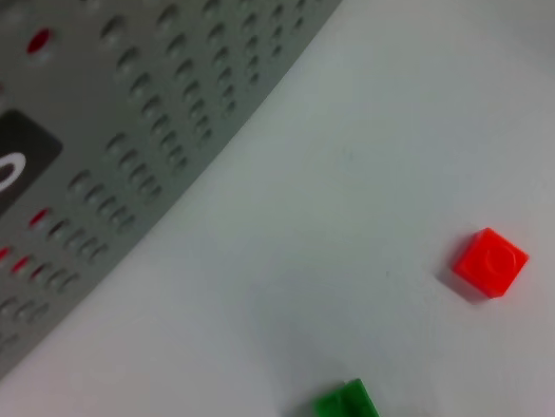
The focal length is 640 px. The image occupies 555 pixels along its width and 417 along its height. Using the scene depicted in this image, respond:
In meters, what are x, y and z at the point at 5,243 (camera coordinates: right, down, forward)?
(-0.050, 0.006, 0.119)

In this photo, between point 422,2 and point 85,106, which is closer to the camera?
point 85,106

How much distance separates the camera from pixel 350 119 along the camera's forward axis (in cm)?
21.3

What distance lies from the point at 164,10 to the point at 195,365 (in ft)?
0.393

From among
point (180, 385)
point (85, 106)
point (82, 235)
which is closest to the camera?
point (85, 106)

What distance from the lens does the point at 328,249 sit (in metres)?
0.204

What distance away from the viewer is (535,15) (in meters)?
0.222

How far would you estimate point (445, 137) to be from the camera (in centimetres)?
21.3

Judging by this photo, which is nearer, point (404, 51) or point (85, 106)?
point (85, 106)

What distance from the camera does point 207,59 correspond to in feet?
0.454

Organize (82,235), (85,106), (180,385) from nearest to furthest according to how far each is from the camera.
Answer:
(85,106) < (82,235) < (180,385)

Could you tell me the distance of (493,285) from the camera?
194mm

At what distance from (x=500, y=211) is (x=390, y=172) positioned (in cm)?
3.7

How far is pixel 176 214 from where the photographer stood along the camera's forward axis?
8.09 inches

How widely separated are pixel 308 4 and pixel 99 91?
86mm

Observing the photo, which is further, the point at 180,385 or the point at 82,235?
the point at 180,385

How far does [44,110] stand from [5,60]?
1.6cm

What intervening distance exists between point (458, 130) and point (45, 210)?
0.459 ft

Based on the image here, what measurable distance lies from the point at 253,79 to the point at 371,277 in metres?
0.073

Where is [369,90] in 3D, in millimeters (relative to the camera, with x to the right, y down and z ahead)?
(31, -39, 215)

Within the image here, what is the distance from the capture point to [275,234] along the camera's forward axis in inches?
8.07

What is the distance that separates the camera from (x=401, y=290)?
0.202 m

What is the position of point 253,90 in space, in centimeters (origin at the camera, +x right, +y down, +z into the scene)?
(-0.7, -3.3, 18.2)
